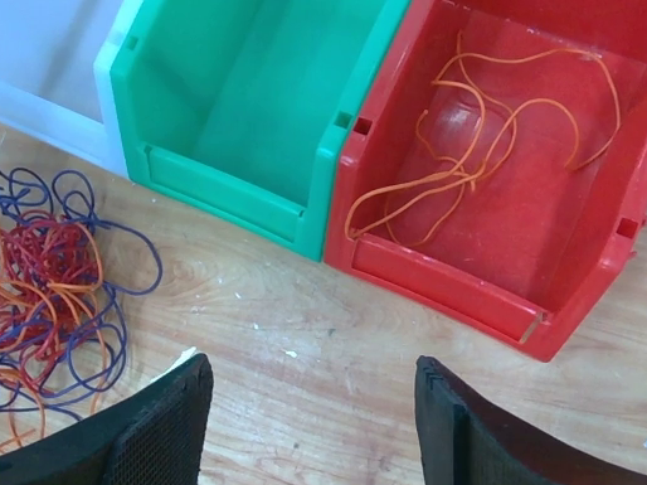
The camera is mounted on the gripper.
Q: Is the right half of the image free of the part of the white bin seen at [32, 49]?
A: yes
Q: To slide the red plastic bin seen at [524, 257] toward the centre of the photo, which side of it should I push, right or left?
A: right
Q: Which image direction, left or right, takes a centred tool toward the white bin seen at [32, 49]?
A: left
